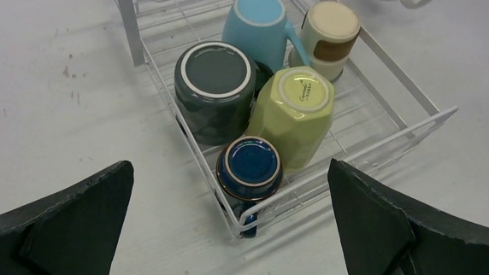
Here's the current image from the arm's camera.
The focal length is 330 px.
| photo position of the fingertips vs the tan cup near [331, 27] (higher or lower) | lower |
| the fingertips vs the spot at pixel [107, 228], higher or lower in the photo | higher |
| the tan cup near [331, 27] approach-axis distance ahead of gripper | 26 cm |
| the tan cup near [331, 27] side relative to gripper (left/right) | right |
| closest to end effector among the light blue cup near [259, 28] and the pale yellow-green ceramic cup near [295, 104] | the pale yellow-green ceramic cup |
